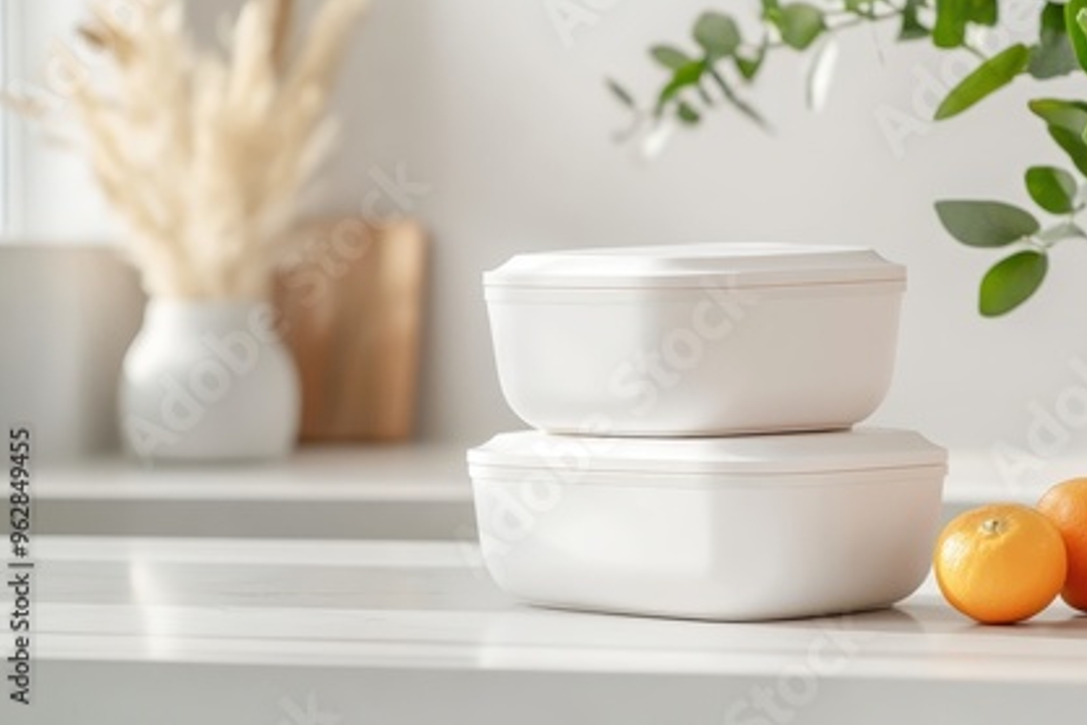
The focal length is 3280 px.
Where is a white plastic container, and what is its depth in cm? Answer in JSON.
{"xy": [710, 520], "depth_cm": 142.8}
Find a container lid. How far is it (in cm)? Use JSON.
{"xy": [715, 455], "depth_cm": 142.5}
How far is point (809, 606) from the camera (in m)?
1.458
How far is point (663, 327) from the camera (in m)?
1.443
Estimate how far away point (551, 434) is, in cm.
150.3
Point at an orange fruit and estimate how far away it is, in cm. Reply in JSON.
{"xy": [1085, 530], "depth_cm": 148.8}
